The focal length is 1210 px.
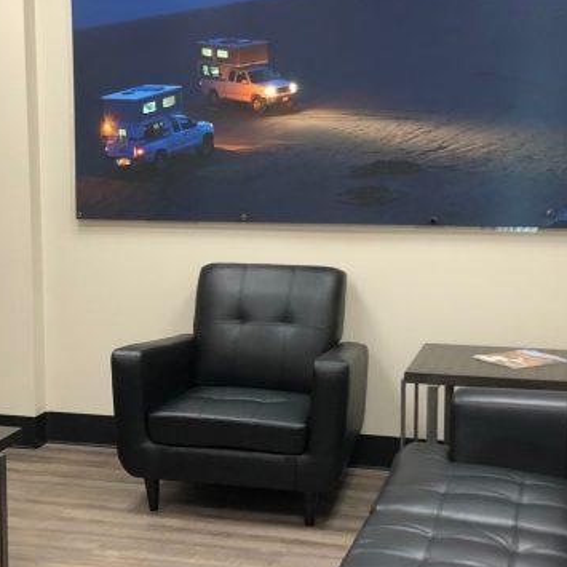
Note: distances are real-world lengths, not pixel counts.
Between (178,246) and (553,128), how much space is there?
1.58m

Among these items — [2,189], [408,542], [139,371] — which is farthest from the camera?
[2,189]

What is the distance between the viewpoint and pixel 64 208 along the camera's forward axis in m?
5.21

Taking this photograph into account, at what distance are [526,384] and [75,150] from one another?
218cm

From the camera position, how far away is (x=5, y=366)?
520 centimetres

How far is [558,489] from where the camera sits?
3391 mm

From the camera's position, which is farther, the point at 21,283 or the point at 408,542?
the point at 21,283

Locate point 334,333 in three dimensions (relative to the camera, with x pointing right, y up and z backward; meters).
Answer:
(0.20, -0.19, -4.72)

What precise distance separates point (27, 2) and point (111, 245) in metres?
1.08

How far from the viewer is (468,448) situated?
11.8ft

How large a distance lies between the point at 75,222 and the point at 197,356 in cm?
88

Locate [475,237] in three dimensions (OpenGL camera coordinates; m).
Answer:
(0.75, 0.18, -4.83)

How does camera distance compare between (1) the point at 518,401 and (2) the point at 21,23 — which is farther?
(2) the point at 21,23

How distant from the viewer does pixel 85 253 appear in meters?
5.22

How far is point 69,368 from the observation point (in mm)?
5304

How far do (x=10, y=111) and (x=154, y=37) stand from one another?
26.8 inches

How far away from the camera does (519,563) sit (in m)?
2.85

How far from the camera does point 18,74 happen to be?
16.5 ft

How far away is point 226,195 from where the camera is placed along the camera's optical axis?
16.5 feet

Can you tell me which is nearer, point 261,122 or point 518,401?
point 518,401

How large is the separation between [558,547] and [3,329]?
295cm

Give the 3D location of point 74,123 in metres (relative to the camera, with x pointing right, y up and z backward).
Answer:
(-0.90, 0.68, -5.14)

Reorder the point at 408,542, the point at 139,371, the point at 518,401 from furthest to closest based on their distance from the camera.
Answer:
the point at 139,371 → the point at 518,401 → the point at 408,542
